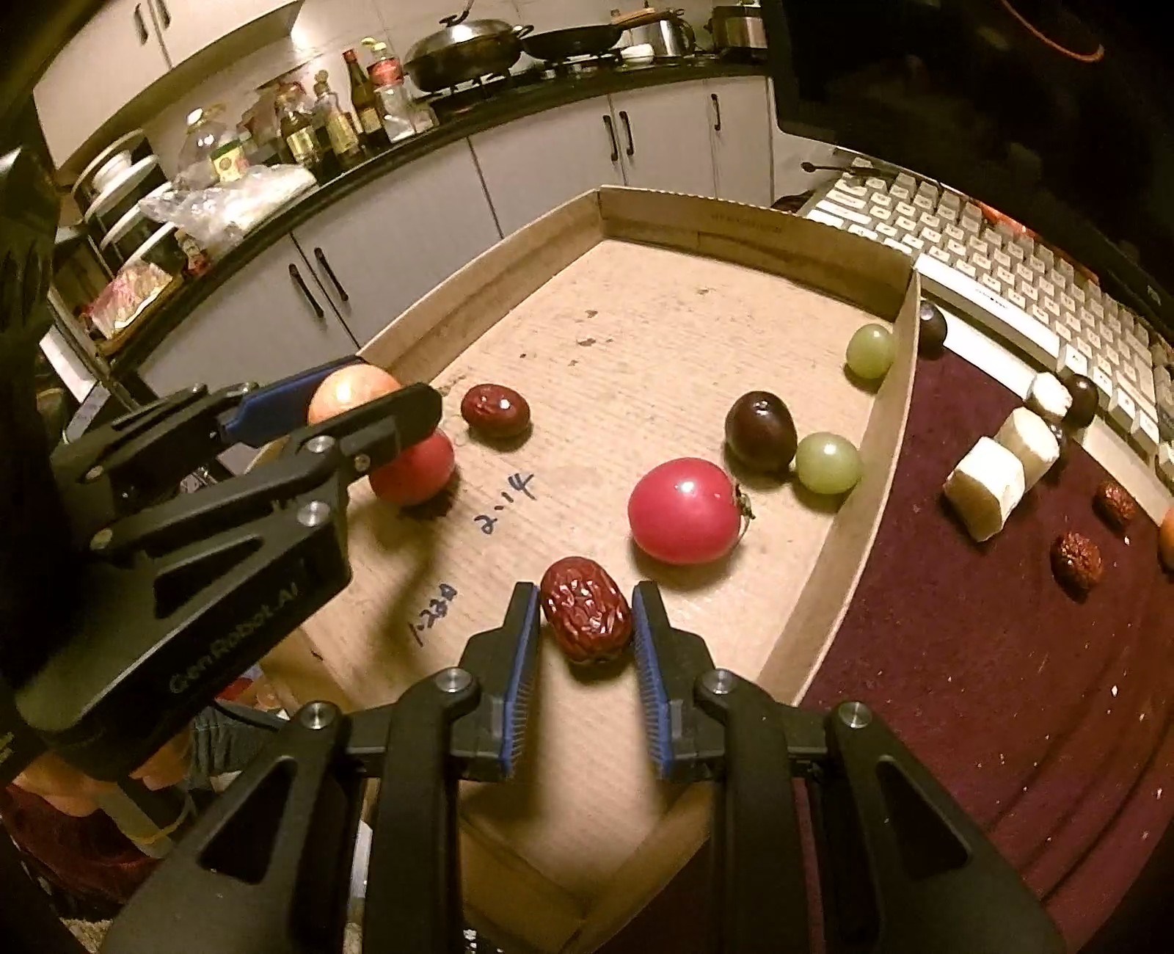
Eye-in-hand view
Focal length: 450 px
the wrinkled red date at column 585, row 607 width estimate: 0.021 m.
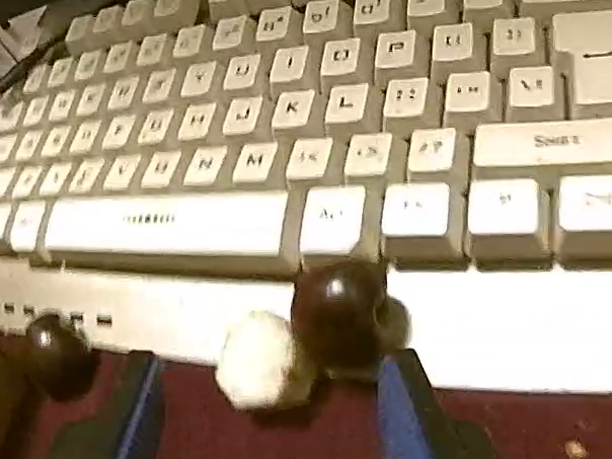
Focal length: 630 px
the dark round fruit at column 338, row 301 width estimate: 0.022 m.
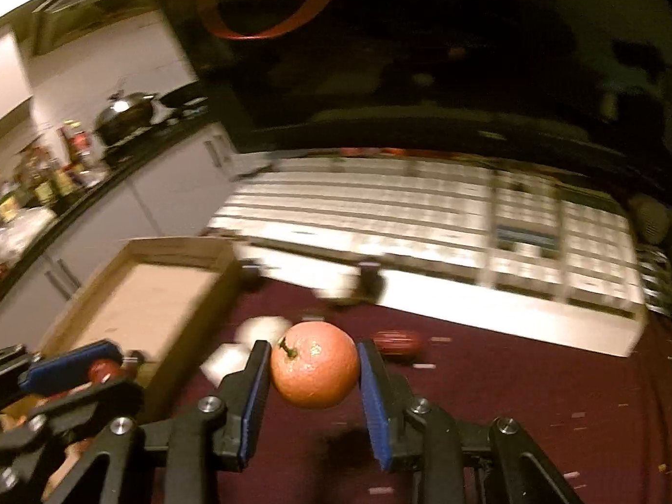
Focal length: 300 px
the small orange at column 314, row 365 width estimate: 0.033 m.
